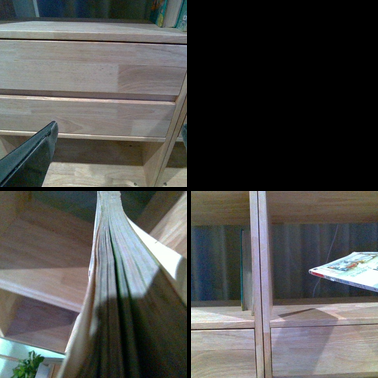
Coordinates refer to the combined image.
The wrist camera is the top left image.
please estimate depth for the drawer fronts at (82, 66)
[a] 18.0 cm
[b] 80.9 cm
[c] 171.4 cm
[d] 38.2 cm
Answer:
[d] 38.2 cm
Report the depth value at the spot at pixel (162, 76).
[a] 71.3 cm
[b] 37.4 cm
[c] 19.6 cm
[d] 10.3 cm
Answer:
[b] 37.4 cm
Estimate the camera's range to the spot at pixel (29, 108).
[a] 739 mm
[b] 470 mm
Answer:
[b] 470 mm
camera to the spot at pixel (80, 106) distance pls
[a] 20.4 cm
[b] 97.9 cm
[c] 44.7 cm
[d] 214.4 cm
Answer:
[c] 44.7 cm
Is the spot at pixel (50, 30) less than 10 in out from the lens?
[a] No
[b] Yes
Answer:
[a] No
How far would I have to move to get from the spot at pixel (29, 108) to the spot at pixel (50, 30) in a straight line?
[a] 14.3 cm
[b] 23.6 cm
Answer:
[b] 23.6 cm
